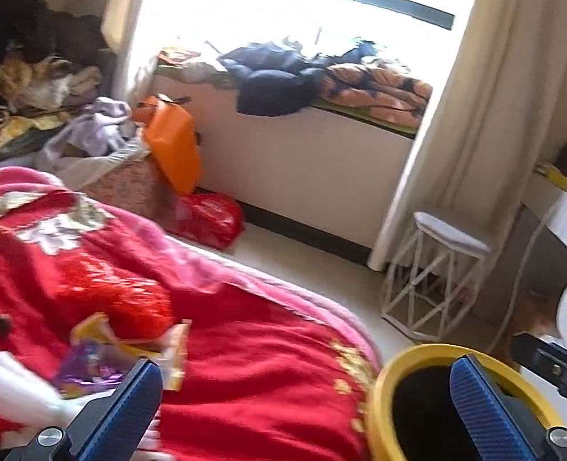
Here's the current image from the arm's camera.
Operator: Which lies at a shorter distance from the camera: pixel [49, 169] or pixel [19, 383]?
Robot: Pixel [19, 383]
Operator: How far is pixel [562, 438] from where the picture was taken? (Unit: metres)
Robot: About 0.05 m
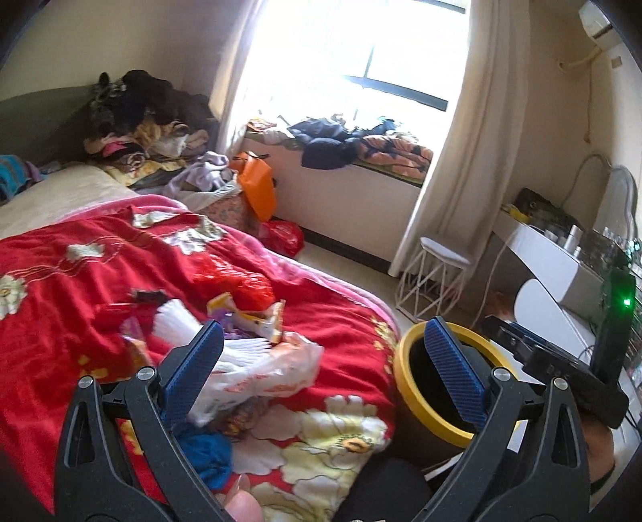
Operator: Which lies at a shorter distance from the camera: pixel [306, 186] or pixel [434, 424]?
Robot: Pixel [434, 424]
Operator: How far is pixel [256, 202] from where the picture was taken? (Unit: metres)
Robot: About 1.59 m
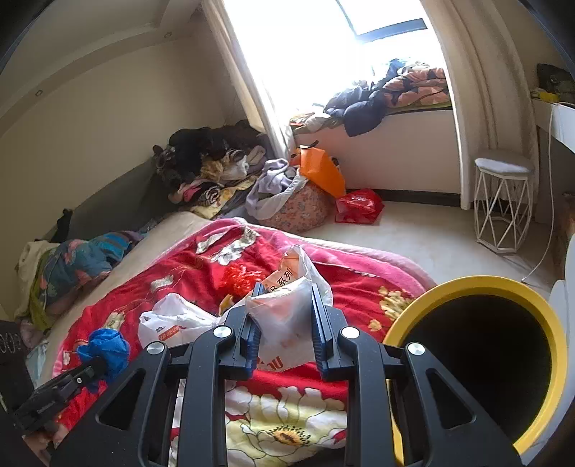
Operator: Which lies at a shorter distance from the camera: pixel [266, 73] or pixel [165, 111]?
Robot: Pixel [266, 73]
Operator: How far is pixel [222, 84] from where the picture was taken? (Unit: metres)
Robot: About 2.14 m
